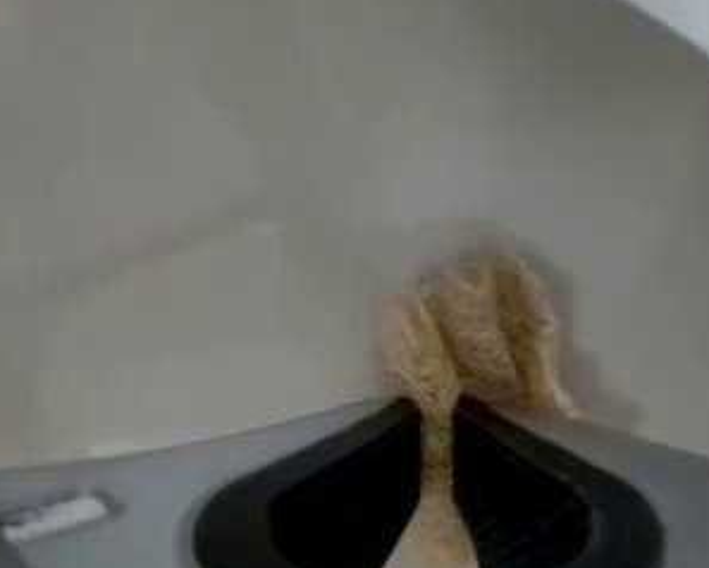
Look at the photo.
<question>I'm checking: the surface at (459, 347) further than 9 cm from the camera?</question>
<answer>yes</answer>
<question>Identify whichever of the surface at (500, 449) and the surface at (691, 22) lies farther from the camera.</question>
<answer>the surface at (691, 22)</answer>
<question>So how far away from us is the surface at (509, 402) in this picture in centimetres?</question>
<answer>11.1 cm</answer>
